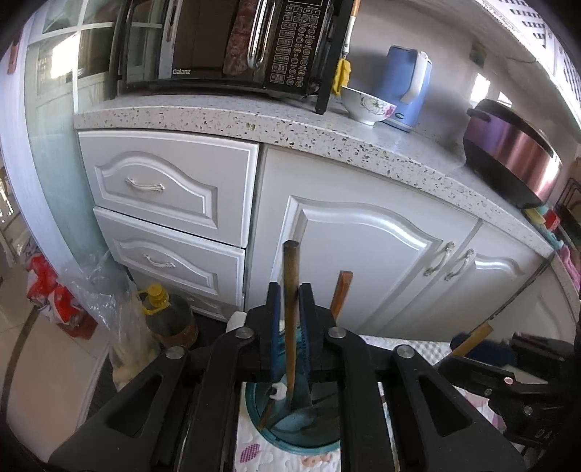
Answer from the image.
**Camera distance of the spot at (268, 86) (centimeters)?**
Maybe 33.0cm.

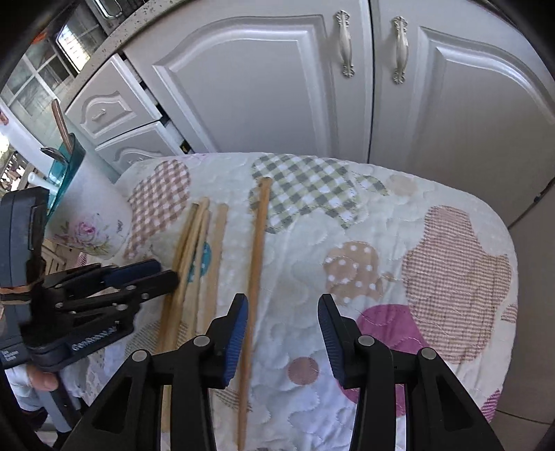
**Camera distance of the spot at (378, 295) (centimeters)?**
Maybe 13.9cm.

